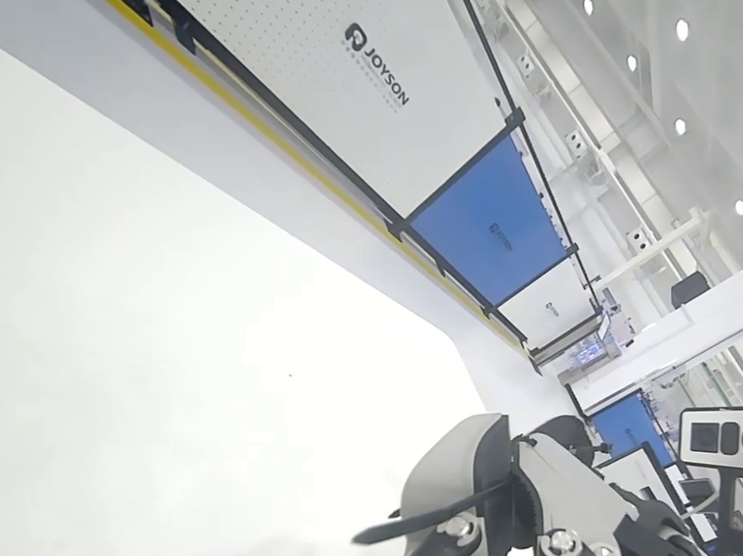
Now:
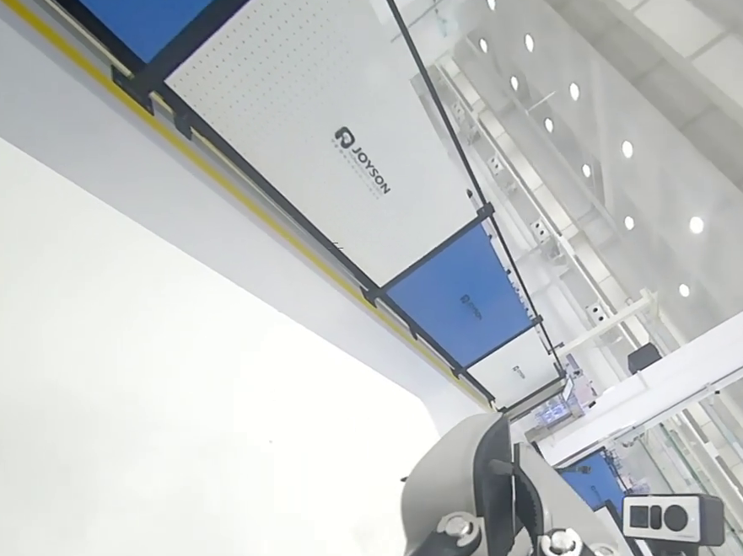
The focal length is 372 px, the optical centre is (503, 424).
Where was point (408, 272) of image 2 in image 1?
[433, 199]
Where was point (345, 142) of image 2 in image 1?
[356, 43]
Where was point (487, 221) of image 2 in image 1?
[517, 134]
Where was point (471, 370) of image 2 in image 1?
[502, 308]
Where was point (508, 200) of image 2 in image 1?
[541, 107]
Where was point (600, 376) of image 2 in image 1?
[639, 312]
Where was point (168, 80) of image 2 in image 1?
out of view
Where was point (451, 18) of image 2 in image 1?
out of view
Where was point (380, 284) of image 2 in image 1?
[404, 215]
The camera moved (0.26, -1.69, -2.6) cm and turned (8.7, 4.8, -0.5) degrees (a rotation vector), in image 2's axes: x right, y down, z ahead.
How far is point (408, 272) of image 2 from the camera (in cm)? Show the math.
In image 1: (433, 199)
Lens distortion: small
With the camera's turn undone = (433, 199) rotated by (-8.7, -4.8, 0.5) degrees = (408, 266)
Shift in y = 266 - 272 = -6 px, too small to triangulate
Depth by eye ≈ 209.3 cm
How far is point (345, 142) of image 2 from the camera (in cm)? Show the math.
In image 1: (356, 43)
Lens distortion: small
With the camera's turn undone = (356, 43) rotated by (-8.7, -4.8, 0.5) degrees = (343, 133)
Shift in y = 133 - 142 = -9 px, too small to triangulate
Depth by eye ≈ 147.6 cm
